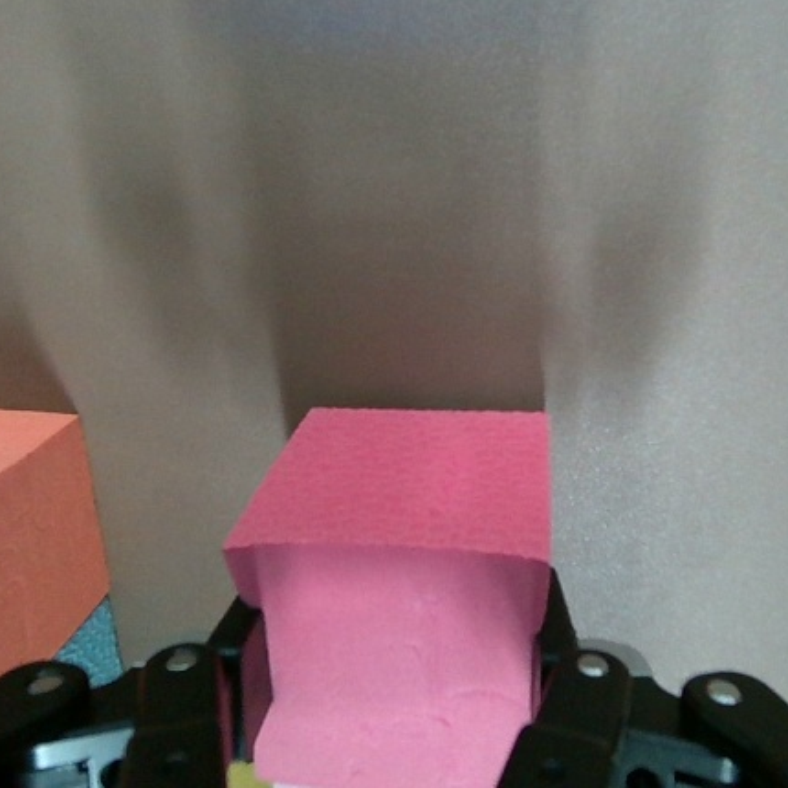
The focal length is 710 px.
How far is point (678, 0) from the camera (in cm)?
14.7
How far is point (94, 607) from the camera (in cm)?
21.5
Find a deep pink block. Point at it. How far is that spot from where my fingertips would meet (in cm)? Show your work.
Where the fingertips would meet: pixel (406, 624), depth ~ 16.4 cm
Deep pink block: pixel (391, 545), depth ~ 12.4 cm
Forward = object depth - fingertip depth = 12.4 - 16.4 = -4.0 cm
Right of the fingertips ~ 0.0 cm
Down from the fingertips ~ -2.9 cm
Straight-line distance = sqrt(forward**2 + right**2 + down**2) = sqrt((-4.0)**2 + 0.0**2 + (-2.9)**2) = 4.9 cm
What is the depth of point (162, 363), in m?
0.191
